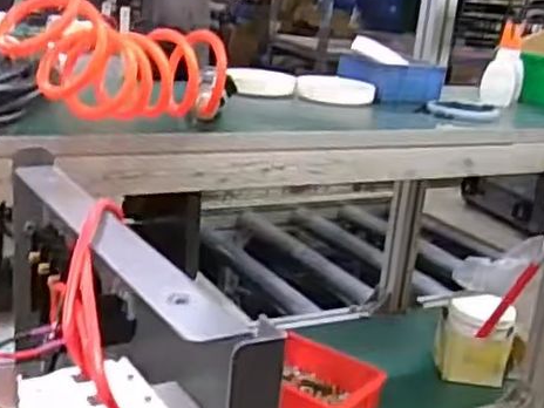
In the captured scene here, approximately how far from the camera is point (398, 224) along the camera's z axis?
1327mm

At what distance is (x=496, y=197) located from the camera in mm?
1908

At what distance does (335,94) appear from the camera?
102.1 centimetres

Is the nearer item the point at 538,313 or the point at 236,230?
the point at 538,313

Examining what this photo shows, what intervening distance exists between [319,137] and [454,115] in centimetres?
23.8

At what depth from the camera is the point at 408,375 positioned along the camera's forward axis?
115.1 centimetres

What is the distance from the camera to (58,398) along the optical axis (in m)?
0.283

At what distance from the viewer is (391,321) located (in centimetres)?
128.8

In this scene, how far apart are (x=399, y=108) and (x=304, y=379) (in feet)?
1.286

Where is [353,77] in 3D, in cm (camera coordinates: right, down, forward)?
(11.1, -17.1, 106.5)

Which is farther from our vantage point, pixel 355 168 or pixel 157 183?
pixel 355 168

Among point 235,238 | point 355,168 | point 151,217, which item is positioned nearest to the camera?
point 355,168

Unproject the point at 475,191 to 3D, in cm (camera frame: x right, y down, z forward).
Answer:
(51.9, -3.1, 199.5)

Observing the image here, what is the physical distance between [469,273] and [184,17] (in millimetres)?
682

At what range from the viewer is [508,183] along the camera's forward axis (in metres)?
1.841

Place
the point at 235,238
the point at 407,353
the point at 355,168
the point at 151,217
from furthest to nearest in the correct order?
the point at 235,238
the point at 151,217
the point at 407,353
the point at 355,168

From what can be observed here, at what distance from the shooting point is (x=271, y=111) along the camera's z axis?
39.65 inches

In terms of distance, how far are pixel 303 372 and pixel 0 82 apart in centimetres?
57.0

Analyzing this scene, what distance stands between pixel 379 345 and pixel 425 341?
7.1cm

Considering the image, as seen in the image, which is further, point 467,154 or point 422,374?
point 422,374

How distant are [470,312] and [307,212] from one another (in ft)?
2.769

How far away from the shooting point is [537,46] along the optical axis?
50.39 inches

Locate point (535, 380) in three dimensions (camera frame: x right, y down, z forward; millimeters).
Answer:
(362, 243, 1071)
